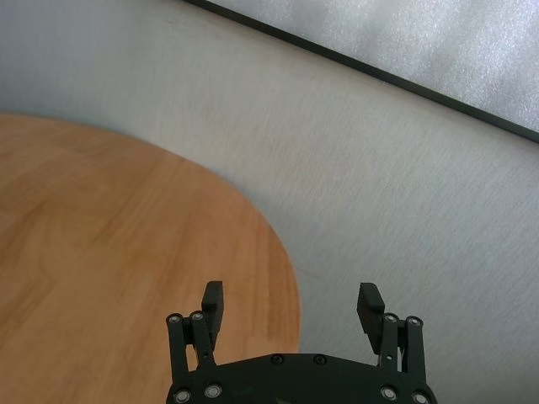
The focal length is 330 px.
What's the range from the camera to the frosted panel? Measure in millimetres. around 407 millimetres
